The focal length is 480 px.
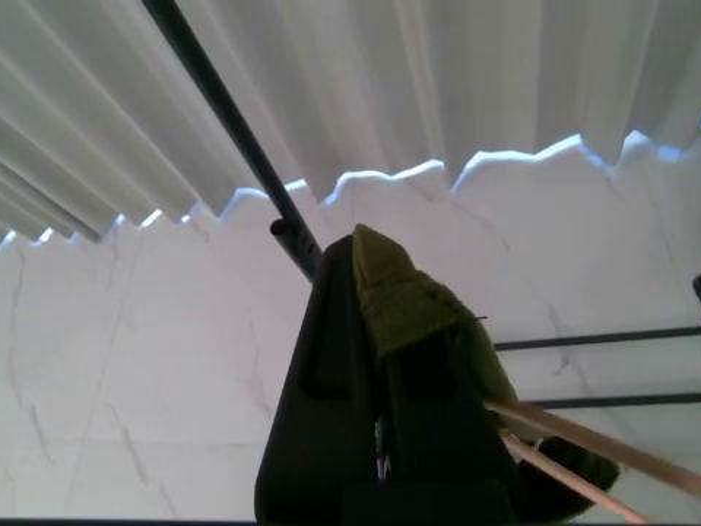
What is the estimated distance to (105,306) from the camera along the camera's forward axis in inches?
61.01

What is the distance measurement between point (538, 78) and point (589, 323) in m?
0.595

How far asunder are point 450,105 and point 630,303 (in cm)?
64.0

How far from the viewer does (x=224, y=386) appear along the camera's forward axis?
130.3 cm

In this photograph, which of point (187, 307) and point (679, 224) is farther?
point (187, 307)

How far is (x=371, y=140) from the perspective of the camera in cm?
138.3

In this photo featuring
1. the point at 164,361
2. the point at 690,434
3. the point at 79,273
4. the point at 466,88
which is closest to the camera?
the point at 690,434

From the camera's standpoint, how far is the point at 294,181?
1.543 metres

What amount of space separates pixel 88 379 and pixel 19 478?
0.320 metres

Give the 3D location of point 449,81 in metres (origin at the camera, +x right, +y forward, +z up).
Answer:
(0.238, 1.160, 0.441)

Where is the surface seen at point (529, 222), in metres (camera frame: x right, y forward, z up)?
(0.482, 1.309, 0.109)

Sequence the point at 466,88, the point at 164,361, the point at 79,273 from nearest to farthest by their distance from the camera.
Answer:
the point at 466,88 → the point at 164,361 → the point at 79,273

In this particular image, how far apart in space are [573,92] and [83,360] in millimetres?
1617

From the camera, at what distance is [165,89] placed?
47.75 inches

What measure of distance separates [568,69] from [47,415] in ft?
5.701

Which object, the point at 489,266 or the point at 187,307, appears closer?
the point at 489,266

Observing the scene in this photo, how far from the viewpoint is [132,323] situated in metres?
1.488

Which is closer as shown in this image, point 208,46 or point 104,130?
point 208,46

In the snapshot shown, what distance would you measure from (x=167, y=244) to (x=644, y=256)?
141.8 centimetres

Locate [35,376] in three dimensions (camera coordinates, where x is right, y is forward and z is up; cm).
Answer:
(-103.1, 147.3, -37.1)

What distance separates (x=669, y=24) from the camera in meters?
1.010

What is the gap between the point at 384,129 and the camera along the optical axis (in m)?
1.328

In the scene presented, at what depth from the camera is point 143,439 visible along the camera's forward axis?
50.19 inches
